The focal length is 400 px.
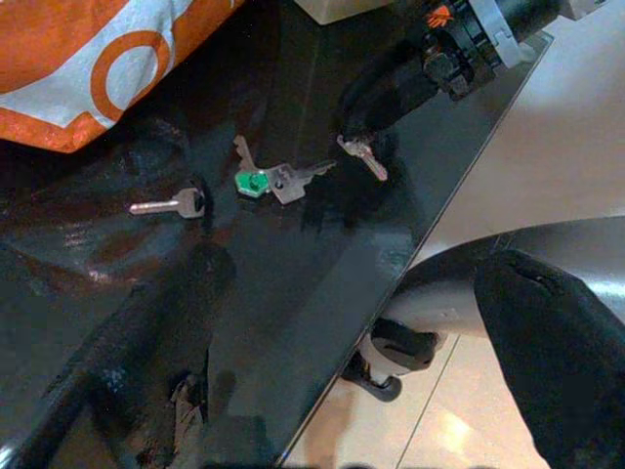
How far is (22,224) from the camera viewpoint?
0.208 metres

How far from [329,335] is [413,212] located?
0.339 feet

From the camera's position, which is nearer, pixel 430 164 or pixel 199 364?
pixel 199 364

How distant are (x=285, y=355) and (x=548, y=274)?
150mm

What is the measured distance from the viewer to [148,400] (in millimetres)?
64

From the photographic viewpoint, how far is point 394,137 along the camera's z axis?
0.288 meters

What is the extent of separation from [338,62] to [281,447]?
10.64 inches

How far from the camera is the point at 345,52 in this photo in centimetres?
32.2

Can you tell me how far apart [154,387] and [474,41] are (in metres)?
0.221

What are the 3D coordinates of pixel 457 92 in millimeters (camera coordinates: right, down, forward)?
(83, -83, 228)

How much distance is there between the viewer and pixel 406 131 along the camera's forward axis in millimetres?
294

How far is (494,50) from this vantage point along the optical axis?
20.9 centimetres

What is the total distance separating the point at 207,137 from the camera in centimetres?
25.1

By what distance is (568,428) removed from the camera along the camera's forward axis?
0.070 meters

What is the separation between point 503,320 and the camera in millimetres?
90

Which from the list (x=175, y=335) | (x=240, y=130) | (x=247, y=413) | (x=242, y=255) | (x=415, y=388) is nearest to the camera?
(x=175, y=335)

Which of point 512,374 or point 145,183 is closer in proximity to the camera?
point 512,374

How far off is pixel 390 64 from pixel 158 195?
0.156 meters

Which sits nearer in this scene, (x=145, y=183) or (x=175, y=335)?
(x=175, y=335)

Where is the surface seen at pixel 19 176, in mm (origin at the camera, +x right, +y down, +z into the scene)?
(-161, -33, 218)

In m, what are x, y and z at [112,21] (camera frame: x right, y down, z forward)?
(-0.098, -0.105, 0.195)

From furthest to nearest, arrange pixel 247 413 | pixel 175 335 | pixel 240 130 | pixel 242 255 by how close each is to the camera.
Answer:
pixel 240 130
pixel 242 255
pixel 247 413
pixel 175 335

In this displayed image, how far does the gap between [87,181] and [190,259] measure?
17.8 cm
